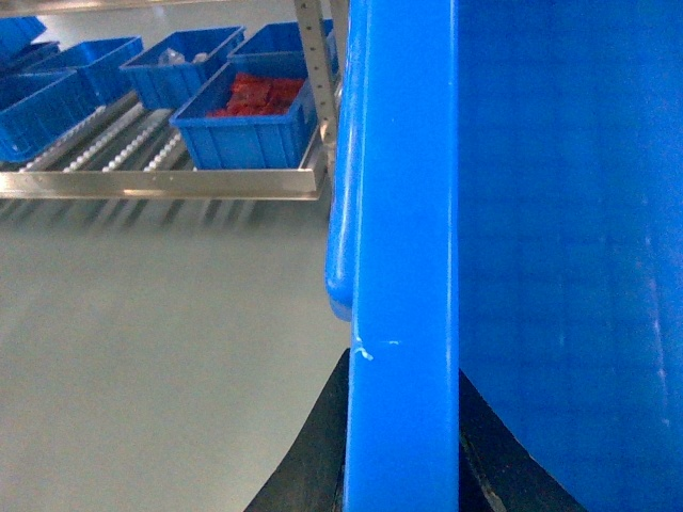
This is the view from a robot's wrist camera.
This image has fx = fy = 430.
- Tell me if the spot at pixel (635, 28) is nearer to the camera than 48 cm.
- Yes
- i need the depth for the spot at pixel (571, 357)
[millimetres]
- Depth: 205 mm.
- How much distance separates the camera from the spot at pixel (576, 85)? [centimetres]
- Approximately 23.3 cm.
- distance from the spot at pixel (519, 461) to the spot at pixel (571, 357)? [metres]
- It comes to 0.165 m.
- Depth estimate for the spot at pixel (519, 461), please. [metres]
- Close to 0.061 m.
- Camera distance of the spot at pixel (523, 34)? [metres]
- Roughly 0.243 m.
